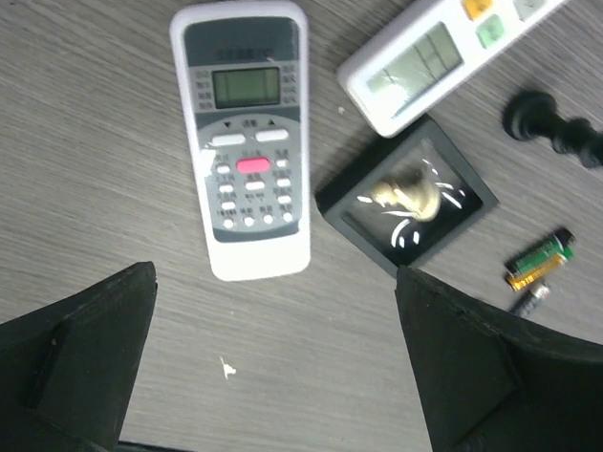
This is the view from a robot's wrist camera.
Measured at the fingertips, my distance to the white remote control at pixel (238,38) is 9.2 centimetres.
